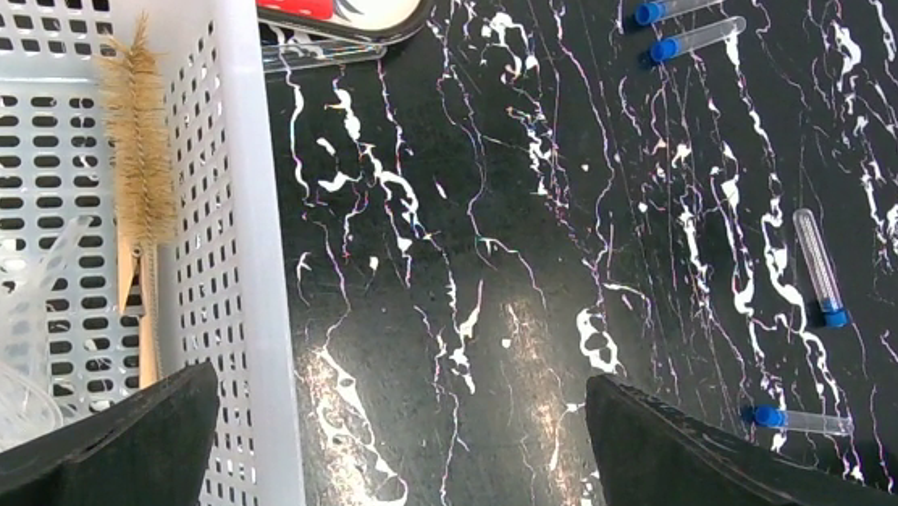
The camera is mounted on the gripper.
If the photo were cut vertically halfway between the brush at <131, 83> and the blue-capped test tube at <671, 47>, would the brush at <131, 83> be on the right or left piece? Left
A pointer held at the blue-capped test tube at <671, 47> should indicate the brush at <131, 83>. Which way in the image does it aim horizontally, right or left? Left
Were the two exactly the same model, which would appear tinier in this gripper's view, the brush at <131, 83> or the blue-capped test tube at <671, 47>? The blue-capped test tube
